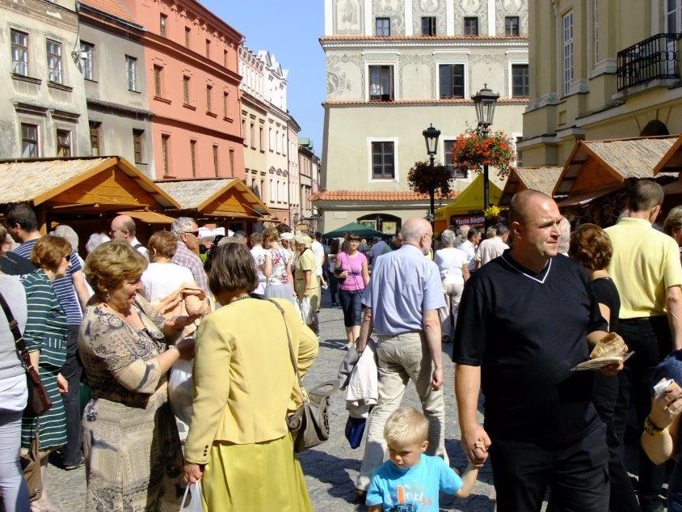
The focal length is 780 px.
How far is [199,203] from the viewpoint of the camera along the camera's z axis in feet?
64.0

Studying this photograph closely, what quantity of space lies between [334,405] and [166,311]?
5115 millimetres

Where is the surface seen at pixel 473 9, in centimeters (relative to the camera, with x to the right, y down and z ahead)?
(718, -1326, 4234)

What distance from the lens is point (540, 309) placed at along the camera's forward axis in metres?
3.36

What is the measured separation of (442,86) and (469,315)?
4047cm

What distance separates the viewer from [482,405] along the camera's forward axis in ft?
28.3

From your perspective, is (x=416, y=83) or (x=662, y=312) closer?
(x=662, y=312)

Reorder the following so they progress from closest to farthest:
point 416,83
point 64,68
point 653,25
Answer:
point 653,25
point 64,68
point 416,83

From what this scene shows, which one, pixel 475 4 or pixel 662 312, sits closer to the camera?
pixel 662 312

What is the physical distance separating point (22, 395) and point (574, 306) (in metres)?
3.09

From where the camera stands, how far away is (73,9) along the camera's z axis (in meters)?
30.7

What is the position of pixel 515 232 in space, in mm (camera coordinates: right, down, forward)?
(774, -103, 3437)

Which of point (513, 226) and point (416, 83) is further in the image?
point (416, 83)

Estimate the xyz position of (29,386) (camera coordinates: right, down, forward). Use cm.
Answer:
(-187, 78, 475)

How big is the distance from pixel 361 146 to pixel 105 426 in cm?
3934

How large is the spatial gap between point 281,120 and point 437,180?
140ft

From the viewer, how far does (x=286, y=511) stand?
3474 millimetres

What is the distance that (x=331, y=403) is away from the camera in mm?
8921

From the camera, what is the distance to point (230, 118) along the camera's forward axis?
4951 cm

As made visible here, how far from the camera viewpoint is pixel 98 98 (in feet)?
109

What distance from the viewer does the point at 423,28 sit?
139 feet

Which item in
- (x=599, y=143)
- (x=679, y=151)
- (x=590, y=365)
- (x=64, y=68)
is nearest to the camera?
(x=590, y=365)

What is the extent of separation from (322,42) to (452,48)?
22.9 feet
